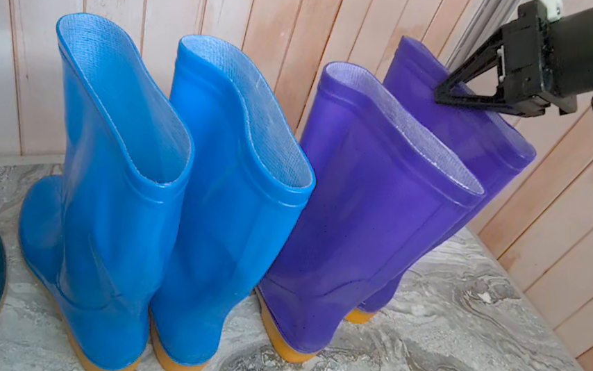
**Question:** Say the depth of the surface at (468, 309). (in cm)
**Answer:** 65.8 cm

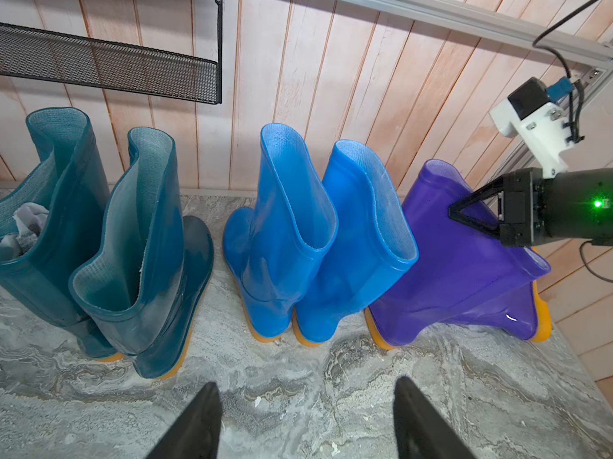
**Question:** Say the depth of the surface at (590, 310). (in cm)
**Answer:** 61.6 cm

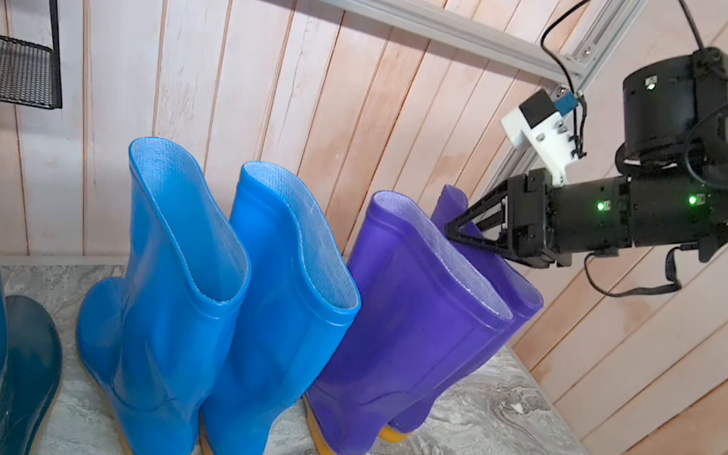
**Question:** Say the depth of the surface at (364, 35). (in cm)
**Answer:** 62.0 cm

